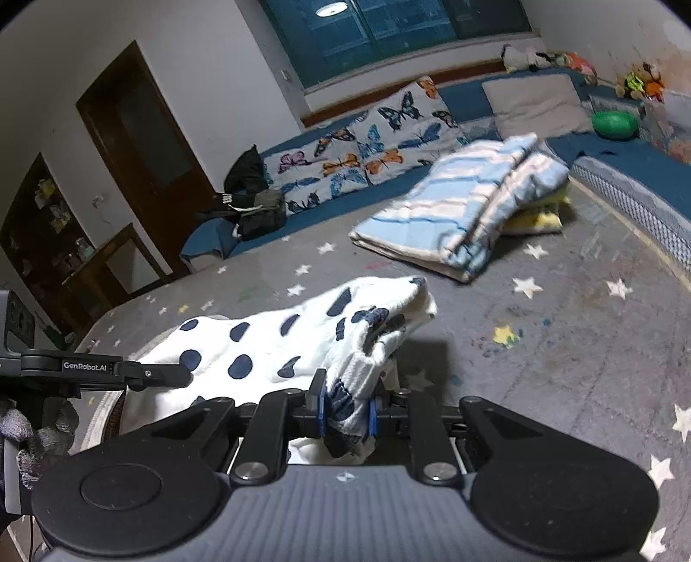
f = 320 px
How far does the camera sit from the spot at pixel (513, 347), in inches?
8.2 in or so.
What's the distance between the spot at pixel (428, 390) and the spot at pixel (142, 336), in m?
About 0.520 m.
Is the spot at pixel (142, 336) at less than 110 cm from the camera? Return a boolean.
true
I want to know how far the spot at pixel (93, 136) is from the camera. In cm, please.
180.3 cm or so.
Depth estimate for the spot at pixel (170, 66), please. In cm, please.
That's 151.8 cm.
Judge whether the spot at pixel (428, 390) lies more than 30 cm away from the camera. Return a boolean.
false
